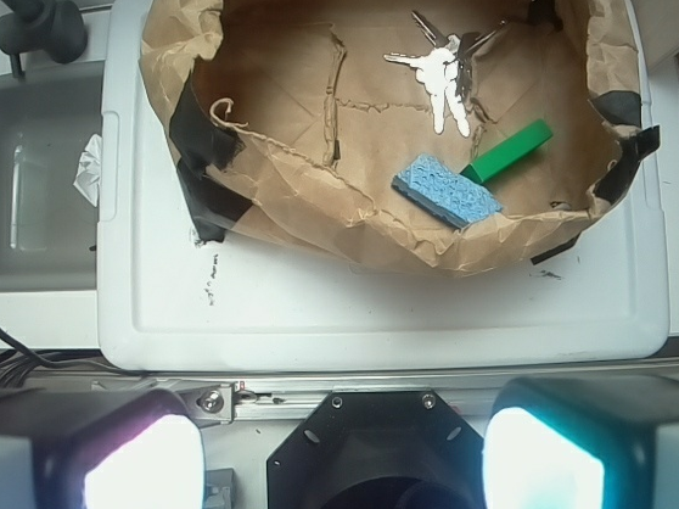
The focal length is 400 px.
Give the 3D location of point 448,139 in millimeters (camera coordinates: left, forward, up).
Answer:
(-78, 290, 82)

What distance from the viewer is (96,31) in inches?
11.77

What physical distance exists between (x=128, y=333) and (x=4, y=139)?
189mm

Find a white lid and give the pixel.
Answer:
(371, 306)

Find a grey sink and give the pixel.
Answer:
(24, 184)

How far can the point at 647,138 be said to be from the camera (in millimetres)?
174

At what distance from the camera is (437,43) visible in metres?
0.295

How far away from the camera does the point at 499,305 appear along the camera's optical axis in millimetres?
273

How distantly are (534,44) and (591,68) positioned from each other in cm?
11.9

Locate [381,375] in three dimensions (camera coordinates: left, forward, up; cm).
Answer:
(-2.8, 26.6, -8.1)

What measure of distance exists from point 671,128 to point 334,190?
0.287m

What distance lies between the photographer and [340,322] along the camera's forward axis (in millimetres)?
271

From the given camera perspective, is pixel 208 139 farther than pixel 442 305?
No

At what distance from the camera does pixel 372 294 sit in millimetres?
273

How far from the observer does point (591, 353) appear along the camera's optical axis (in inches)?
10.60

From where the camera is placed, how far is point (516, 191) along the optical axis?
28.0 cm

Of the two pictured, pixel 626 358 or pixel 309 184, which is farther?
pixel 626 358

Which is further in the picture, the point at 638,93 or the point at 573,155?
the point at 573,155

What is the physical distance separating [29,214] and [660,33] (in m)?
0.479
